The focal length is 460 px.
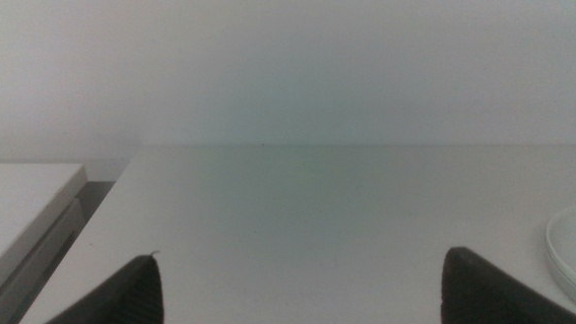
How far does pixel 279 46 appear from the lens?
0.592 metres

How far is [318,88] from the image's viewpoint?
2.030ft

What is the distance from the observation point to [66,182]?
565mm

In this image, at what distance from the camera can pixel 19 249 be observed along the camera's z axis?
46.1cm

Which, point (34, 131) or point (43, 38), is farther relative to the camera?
point (34, 131)

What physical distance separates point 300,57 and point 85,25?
10.64 inches

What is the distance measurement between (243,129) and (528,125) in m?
0.399

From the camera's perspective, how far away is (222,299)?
14.74 inches

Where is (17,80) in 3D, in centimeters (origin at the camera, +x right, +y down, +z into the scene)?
(-35.6, -10.7, 61.5)

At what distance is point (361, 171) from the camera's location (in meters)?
0.576

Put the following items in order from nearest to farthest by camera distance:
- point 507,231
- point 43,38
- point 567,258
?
point 567,258
point 507,231
point 43,38

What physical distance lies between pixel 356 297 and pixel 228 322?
105 millimetres

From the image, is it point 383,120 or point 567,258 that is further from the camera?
point 383,120

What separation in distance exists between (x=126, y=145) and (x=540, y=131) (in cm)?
58.5

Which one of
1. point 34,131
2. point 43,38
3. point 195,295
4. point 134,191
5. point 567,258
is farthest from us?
point 34,131

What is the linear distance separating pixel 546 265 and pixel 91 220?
441 mm

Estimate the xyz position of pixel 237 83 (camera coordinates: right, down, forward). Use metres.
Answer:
(-0.068, -0.104, 0.616)

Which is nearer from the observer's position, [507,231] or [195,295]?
[195,295]

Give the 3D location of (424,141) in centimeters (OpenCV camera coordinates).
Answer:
(19.4, -2.9, 65.4)

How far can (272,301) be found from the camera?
371 millimetres

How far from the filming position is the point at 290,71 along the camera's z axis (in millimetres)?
608

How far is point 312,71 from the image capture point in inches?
23.92

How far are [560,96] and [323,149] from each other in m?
0.326
